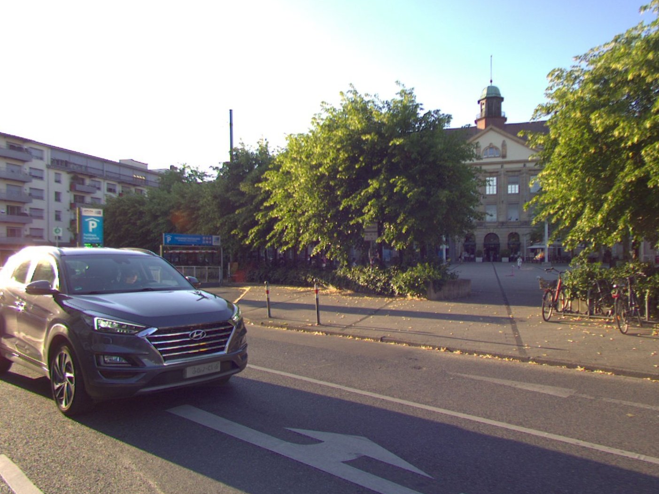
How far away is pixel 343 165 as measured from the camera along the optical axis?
17.9m

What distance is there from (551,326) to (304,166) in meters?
12.6

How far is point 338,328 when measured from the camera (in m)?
10.6

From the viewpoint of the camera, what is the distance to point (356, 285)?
19.0 m

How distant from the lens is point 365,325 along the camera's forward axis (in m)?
10.9

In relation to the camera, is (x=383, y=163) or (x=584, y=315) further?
(x=383, y=163)

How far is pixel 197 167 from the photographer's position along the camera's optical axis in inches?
2677

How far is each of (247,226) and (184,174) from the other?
42685mm

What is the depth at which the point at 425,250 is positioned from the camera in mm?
17328

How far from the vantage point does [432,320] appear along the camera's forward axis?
37.0 ft

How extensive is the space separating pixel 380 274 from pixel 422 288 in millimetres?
2476

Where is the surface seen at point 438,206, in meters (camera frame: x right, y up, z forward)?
(3.66, 1.30, 15.48)

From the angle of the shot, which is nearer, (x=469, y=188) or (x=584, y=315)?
(x=584, y=315)

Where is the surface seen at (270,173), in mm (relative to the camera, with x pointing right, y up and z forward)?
(-2802, 3411, 22623)

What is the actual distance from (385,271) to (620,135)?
10158mm

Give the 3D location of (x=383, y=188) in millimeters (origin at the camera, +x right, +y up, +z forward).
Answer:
(1900, 1992, 16424)

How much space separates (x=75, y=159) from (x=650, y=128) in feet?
268

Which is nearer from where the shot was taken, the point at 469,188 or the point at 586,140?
the point at 586,140

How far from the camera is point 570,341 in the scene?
8.25 m

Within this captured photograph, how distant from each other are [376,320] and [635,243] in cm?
679

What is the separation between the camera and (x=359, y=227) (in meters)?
18.8

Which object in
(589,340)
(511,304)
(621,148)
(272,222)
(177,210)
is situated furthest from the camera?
(177,210)

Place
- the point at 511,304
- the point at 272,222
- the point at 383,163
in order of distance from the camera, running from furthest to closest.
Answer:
the point at 272,222 > the point at 383,163 > the point at 511,304
